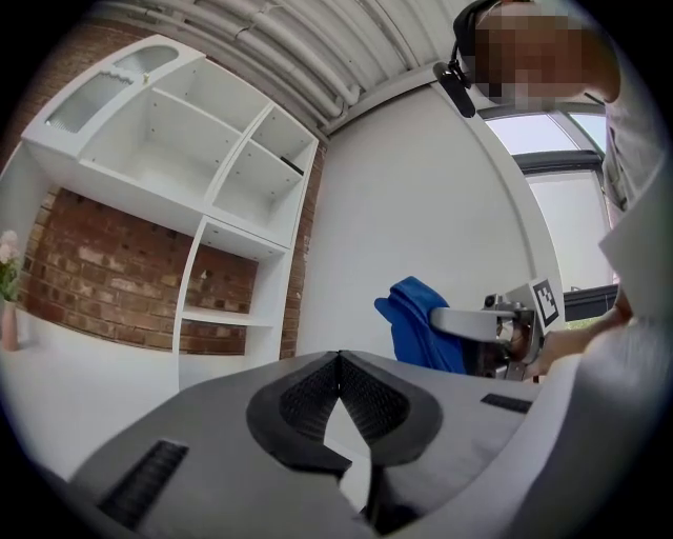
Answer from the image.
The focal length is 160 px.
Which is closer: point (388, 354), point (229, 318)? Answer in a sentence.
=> Point (229, 318) is closest.
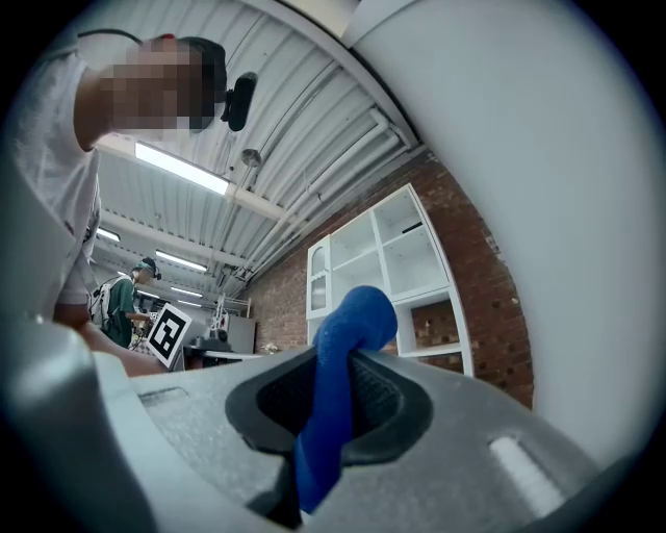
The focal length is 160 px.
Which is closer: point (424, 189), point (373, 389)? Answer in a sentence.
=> Point (373, 389) is closest.
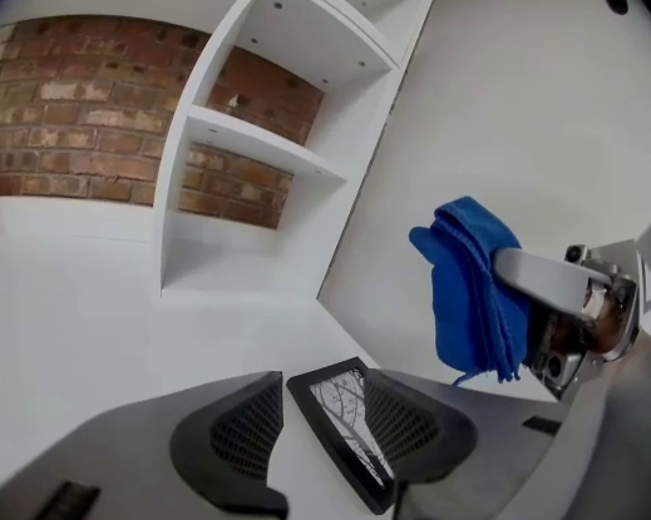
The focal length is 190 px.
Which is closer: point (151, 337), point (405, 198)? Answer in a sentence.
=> Point (151, 337) is closest.
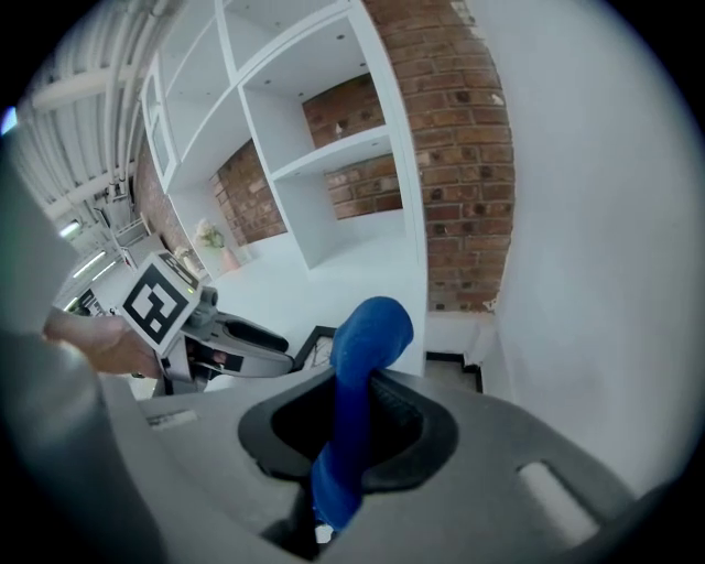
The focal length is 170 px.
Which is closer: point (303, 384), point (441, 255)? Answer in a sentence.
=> Point (303, 384) is closest.
